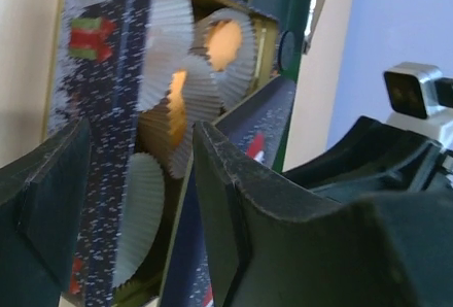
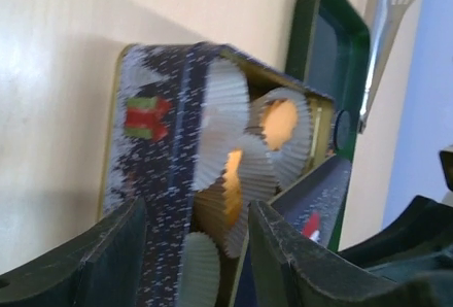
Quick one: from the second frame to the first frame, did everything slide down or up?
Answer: up
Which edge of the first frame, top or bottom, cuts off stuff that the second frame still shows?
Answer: top
